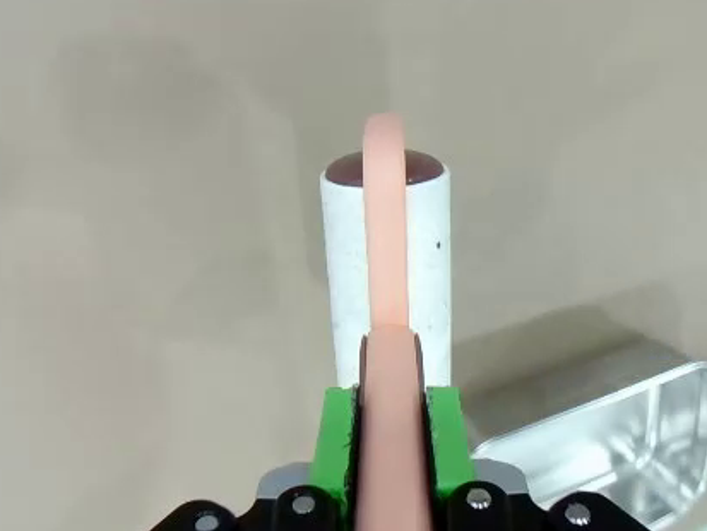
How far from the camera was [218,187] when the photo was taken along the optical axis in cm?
28.0

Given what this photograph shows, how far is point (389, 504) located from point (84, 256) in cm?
21.5

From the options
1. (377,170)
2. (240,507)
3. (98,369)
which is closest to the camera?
(377,170)

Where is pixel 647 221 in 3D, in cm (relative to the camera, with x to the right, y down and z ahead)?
(17.7, -2.6, 34.5)

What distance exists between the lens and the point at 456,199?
0.31 m

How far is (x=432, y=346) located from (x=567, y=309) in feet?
0.59

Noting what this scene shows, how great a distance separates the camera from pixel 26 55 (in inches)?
9.46

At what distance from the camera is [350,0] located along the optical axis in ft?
0.88

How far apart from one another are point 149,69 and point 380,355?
0.18 m

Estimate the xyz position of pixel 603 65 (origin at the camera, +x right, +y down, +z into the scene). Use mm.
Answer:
(135, -109, 307)

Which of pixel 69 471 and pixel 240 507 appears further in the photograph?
pixel 240 507

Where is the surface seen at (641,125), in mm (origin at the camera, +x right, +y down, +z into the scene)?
(165, -80, 324)

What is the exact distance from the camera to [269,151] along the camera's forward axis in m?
0.28

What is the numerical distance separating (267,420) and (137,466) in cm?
7.7

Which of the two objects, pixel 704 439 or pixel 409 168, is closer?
pixel 409 168

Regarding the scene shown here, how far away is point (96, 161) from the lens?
0.26 meters

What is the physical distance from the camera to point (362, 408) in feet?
0.46

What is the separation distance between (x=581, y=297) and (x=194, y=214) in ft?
0.73

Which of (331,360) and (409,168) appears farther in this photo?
(331,360)

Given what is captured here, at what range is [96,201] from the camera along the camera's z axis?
0.27 meters

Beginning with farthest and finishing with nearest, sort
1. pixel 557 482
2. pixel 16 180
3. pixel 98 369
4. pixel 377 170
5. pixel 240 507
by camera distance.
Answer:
pixel 557 482 > pixel 240 507 > pixel 98 369 > pixel 16 180 > pixel 377 170

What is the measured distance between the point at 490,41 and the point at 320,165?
0.10 metres

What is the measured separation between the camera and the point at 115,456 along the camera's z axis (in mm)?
308
